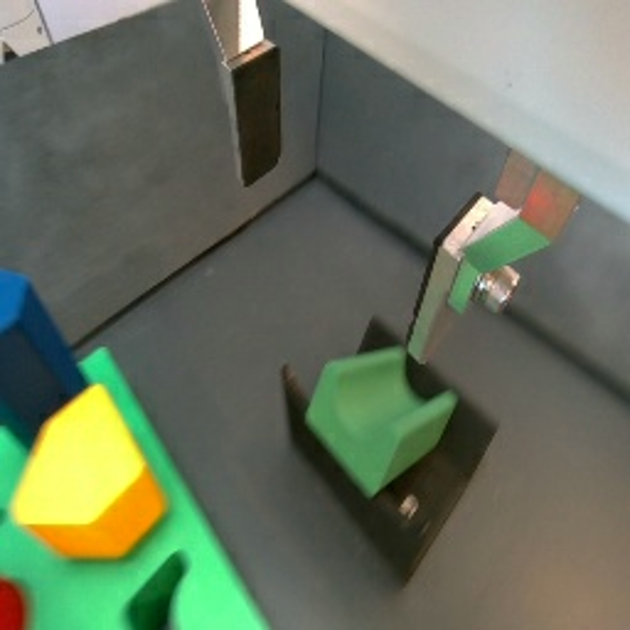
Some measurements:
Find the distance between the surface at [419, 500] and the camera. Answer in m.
Its depth is about 0.285 m.
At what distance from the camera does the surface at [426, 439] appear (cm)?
Maybe 26.9 cm.
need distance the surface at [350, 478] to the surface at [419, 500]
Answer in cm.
My estimate is 6.5 cm.
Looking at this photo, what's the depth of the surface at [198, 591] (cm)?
Close to 22.1 cm.
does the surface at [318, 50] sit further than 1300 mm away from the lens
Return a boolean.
False
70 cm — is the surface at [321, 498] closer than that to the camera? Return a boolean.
True
